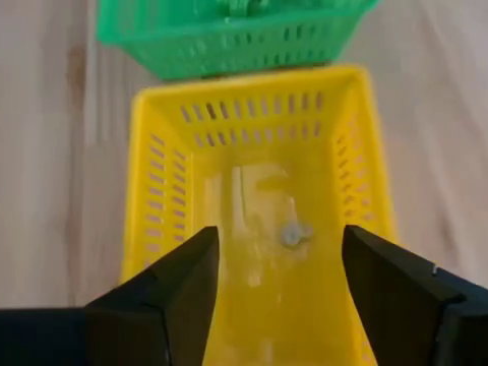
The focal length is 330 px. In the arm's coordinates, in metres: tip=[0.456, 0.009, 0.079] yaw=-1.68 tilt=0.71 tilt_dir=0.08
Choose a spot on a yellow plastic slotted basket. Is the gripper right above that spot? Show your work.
Yellow plastic slotted basket: pixel (158, 194)
Spot straight below the gripper: (295, 262)
Error right in the picture ≈ -0.067 m
Error up in the picture ≈ 0.031 m
Picture right, in the arm's axes = (cos(yaw), sin(yaw)) = (cos(-1.68), sin(-1.68)) = (-0.109, -0.994)
Picture up, in the arm's axes = (-sin(yaw), cos(yaw)) = (0.994, -0.109)
Move = error right × picture right + error up × picture up = -0.067 × (-0.109, -0.994) + 0.031 × (0.994, -0.109) = (0.038, 0.063) m
Goal = tip + move = (0.456, 0.009) + (0.038, 0.063) = (0.494, 0.072) m
Distance to move = √(0.038² + 0.063²) = 0.074 m
Lined up (within 0.02 m)? 0.074 ≥ 0.02, so no
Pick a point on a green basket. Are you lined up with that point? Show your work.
Green basket: pixel (228, 42)
Spot straight below the gripper: (295, 262)
Error right in the picture ≈ -0.031 m
Error up in the picture ≈ 0.114 m
Picture right, in the arm's axes = (cos(yaw), sin(yaw)) = (cos(-1.68), sin(-1.68)) = (-0.109, -0.994)
Picture up, in the arm's axes = (-sin(yaw), cos(yaw)) = (0.994, -0.109)
Move = error right × picture right + error up × picture up = -0.031 × (-0.109, -0.994) + 0.114 × (0.994, -0.109) = (0.117, 0.018) m
Goal = tip + move = (0.456, 0.009) + (0.117, 0.018) = (0.573, 0.027) m
Distance to move = √(0.117² + 0.018²) = 0.118 m
Lined up (within 0.02 m)? 0.118 ≥ 0.02, so no
